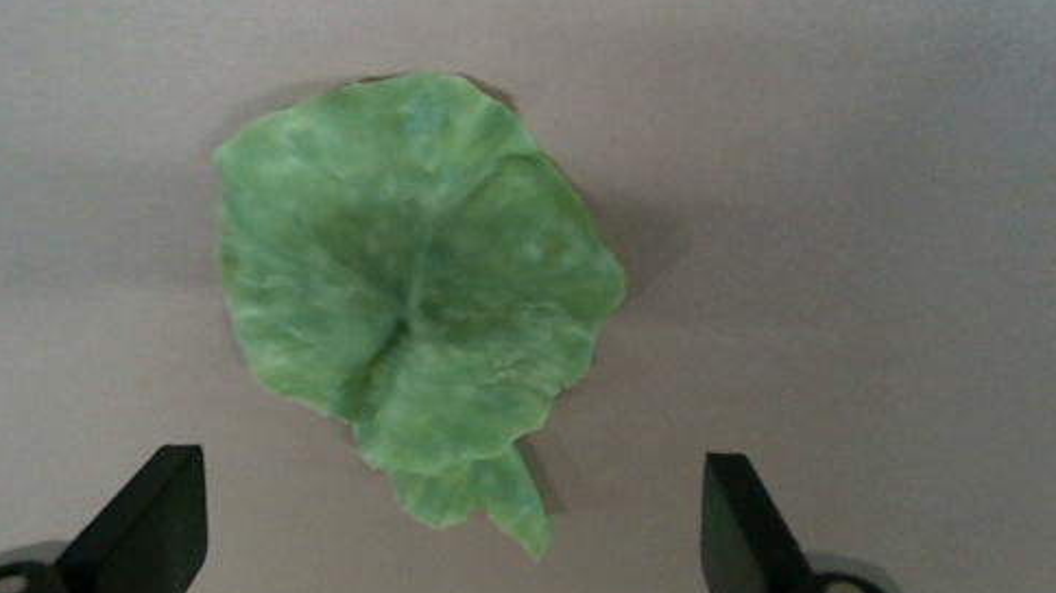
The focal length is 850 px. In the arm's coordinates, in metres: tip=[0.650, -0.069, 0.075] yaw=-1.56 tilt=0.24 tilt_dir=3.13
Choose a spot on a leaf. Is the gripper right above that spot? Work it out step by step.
Leaf: at (422, 280)
Where the gripper would land: (471, 321)
Offset right in the picture ≈ -0.013 m
Offset up in the picture ≈ 0.012 m
Picture right, in the arm's axes = (cos(yaw), sin(yaw)) = (cos(-1.56), sin(-1.56)) = (0.011, -1.000)
Picture up, in the arm's axes = (-sin(yaw), cos(yaw)) = (1.000, 0.011)
Move = offset right * picture right + offset up * picture up = -0.013 * (0.011, -1.000) + 0.012 * (1.000, 0.011) = (0.012, 0.013) m
New position = tip + move = (0.650, -0.069) + (0.012, 0.013) = (0.662, -0.056) m
Length of the move = sqrt(0.012^2 + 0.013^2) = 0.018 m
Lined up (within 0.02 m)? 0.018 < 0.02, so yes
